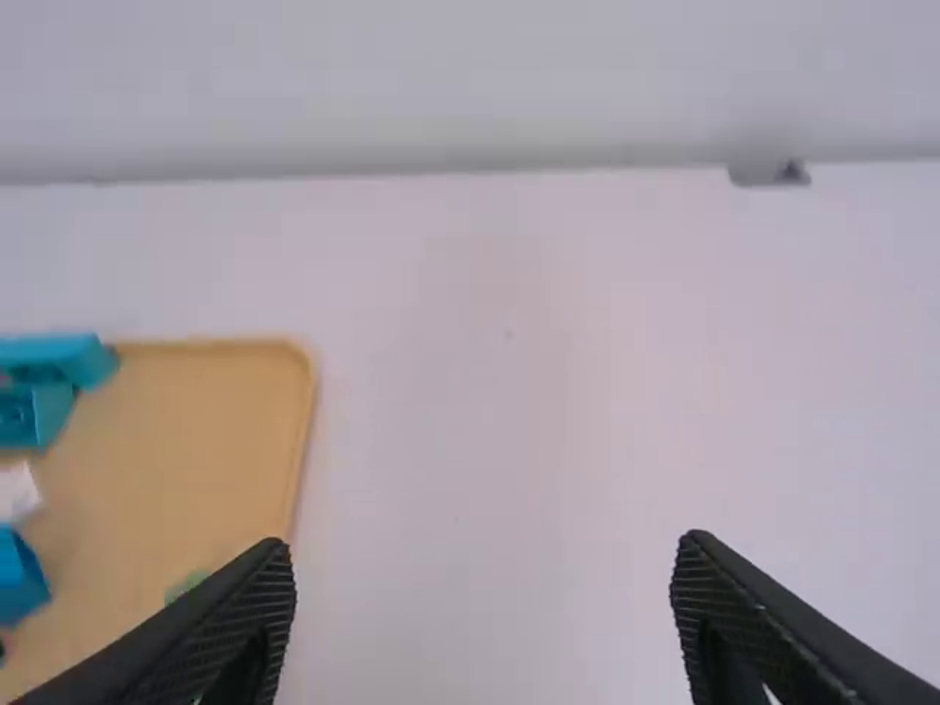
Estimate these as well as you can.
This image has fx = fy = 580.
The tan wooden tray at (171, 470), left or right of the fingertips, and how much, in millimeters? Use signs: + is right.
-171

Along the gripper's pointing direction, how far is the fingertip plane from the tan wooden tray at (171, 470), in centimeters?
18.3

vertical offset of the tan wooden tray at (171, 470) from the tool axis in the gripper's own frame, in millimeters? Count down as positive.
120

